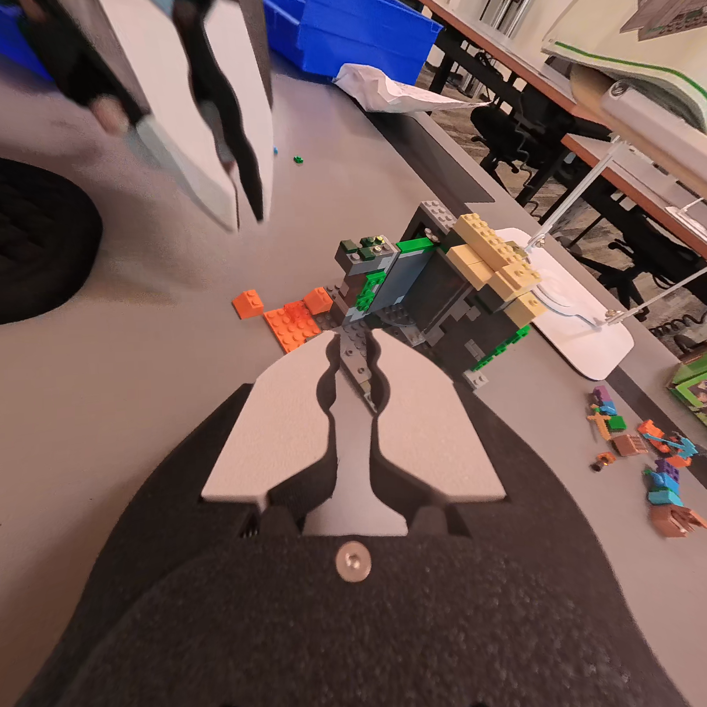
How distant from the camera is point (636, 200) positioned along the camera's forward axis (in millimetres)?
1139

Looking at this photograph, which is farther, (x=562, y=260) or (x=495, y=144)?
(x=495, y=144)

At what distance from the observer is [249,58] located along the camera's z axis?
0.147m

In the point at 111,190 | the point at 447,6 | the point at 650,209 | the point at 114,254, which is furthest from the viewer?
the point at 447,6

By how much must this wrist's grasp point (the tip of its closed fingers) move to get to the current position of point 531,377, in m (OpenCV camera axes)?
(0.171, 0.032, 0.140)

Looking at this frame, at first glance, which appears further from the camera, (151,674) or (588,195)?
(588,195)

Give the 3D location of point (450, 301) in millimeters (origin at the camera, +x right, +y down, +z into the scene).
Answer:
(72, -39, 222)

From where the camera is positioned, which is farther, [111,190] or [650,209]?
[650,209]

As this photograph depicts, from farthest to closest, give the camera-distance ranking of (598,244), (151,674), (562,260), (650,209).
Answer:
1. (598,244)
2. (650,209)
3. (562,260)
4. (151,674)

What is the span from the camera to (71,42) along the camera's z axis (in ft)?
0.358

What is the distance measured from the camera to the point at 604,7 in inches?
10.57

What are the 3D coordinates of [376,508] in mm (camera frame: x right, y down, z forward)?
(14, 91, 174)

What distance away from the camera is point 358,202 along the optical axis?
34.7 centimetres

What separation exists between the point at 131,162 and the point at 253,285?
0.162 m

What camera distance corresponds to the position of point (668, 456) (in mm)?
289

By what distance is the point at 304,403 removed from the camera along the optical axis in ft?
0.286

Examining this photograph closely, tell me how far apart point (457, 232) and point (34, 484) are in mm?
262

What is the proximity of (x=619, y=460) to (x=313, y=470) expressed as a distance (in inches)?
12.66

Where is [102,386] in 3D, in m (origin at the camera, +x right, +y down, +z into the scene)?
(-0.135, 0.018, 0.160)

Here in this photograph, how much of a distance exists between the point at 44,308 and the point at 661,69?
470mm

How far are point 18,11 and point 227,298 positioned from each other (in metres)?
0.271

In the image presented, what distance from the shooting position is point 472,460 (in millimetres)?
71

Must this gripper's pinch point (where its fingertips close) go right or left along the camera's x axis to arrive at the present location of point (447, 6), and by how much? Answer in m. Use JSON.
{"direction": "right", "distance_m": 0.514}

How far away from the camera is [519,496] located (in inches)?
2.48

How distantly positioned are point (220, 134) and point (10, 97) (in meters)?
0.246

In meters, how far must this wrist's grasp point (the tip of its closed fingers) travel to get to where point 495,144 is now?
2.392

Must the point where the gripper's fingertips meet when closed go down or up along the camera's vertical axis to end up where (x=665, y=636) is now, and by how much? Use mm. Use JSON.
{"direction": "down", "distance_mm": 192}
